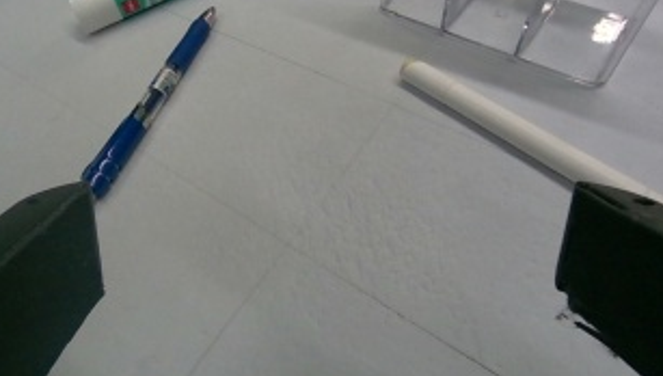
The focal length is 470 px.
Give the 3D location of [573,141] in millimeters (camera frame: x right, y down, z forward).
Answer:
(110, -22, 226)

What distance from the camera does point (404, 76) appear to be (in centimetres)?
24.5

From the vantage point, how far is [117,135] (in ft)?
0.76

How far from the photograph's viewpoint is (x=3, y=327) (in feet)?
0.19

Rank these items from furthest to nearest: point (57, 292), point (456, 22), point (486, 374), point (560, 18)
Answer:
point (456, 22)
point (560, 18)
point (486, 374)
point (57, 292)

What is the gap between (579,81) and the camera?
24.3 cm

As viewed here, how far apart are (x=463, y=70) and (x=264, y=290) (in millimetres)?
154

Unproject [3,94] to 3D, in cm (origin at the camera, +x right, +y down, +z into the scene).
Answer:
(-20.3, -5.8, 26.8)

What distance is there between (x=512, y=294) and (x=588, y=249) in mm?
108

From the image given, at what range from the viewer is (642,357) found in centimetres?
8.0

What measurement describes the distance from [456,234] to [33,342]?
16.8 cm

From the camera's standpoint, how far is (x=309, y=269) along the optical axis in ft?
0.65

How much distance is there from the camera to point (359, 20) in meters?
0.28

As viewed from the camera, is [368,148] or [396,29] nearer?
[368,148]

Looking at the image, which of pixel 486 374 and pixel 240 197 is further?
pixel 240 197

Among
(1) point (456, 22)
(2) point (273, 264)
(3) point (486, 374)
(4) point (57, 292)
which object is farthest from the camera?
(1) point (456, 22)

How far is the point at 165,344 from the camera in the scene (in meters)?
0.19

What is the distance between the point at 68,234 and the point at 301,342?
4.90 inches

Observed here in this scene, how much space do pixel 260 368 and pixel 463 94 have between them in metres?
0.15

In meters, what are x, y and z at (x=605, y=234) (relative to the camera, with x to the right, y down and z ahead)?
(0.046, 0.008, 0.085)

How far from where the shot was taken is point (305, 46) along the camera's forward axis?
0.888 feet

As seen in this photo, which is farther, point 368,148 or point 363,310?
point 368,148
